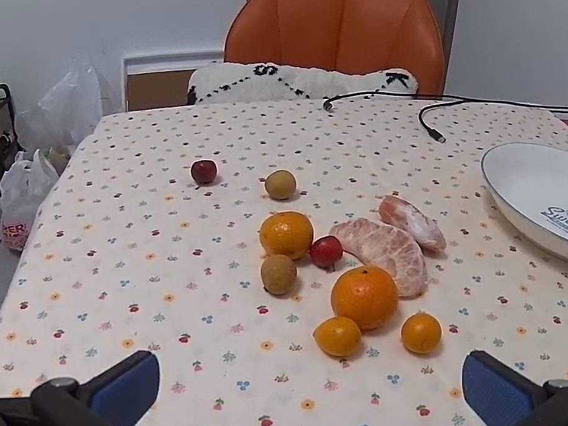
- Which horizontal direction in the frame leads the small brown-green round fruit at (278, 272) to the small orange at (364, 295)?
- Right
- is the small orange at (364, 295) more than 2cm across
- Yes
